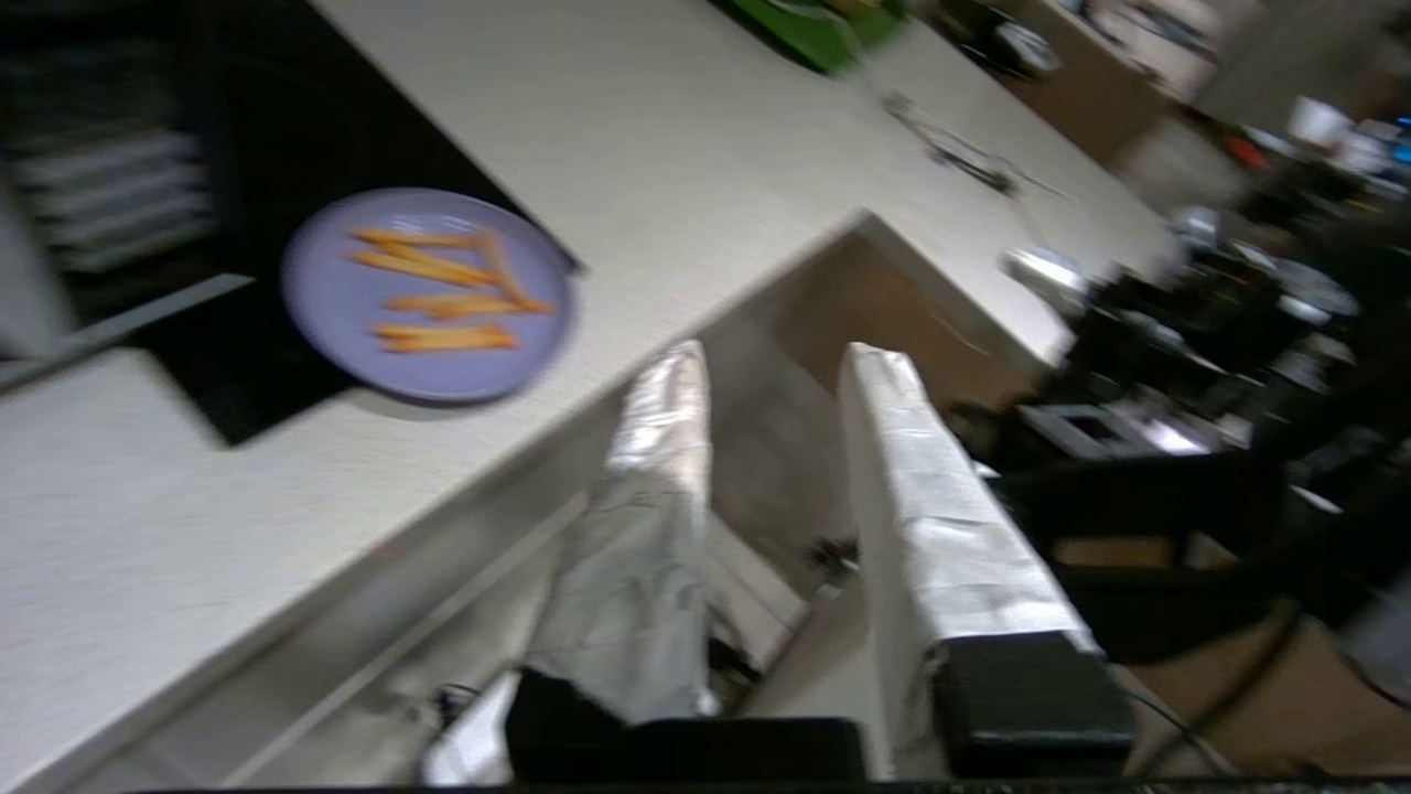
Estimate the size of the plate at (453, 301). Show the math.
Physical span ≈ 21.6 cm
Edges: (285, 251), (565, 335)
Apparent span = √((565 - 285)² + (335 - 251)²) = 292 px
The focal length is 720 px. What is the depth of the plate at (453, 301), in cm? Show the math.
Distance = focal length × physical span / apparent span = 720 × 21.6 / 292 = 53.3 cm
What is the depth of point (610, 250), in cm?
66.1
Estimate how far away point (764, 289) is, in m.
0.732
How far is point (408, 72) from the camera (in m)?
0.698
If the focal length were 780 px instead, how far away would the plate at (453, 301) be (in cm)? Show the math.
Distance = focal length × physical span / apparent span = 780 × 21.6 / 292 = 57.7 cm
